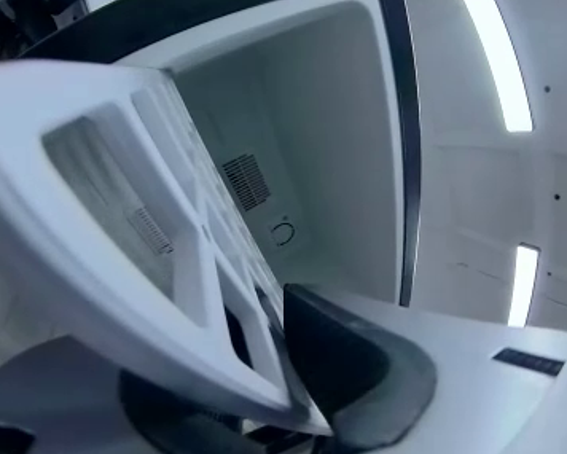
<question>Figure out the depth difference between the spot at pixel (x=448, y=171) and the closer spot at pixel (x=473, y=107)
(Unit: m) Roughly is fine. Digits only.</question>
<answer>0.8</answer>
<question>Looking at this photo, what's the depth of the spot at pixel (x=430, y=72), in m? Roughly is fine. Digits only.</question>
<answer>2.2</answer>
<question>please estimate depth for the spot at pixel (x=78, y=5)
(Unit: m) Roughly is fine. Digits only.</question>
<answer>1.0</answer>
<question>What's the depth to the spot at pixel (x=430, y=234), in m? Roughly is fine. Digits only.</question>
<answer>3.8</answer>
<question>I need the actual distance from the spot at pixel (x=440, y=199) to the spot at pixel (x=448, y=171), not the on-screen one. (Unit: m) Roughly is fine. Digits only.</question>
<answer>0.5</answer>
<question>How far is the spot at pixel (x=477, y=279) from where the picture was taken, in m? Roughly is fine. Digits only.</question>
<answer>3.1</answer>
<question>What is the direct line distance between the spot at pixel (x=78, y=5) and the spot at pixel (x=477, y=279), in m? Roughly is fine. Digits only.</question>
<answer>5.6</answer>
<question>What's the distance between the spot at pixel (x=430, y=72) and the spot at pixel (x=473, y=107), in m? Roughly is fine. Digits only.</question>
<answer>0.6</answer>
